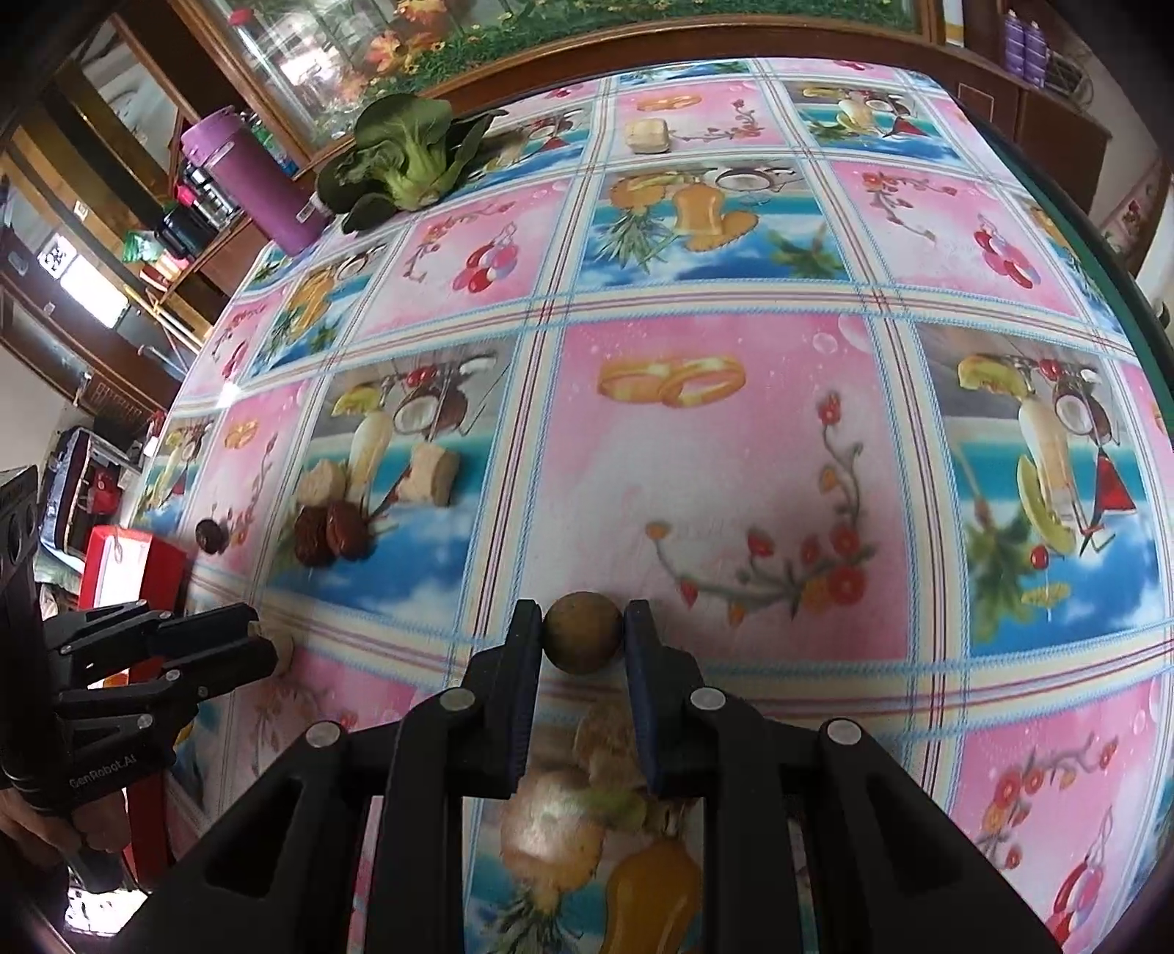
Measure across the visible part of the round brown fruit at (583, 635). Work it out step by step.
Real size ≈ 2.3 cm
Endpoints: (583, 591), (583, 676)
Apparent size = 676 - 591 = 85 px
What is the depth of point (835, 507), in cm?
12.3
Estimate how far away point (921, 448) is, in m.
0.119
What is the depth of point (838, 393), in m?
0.135
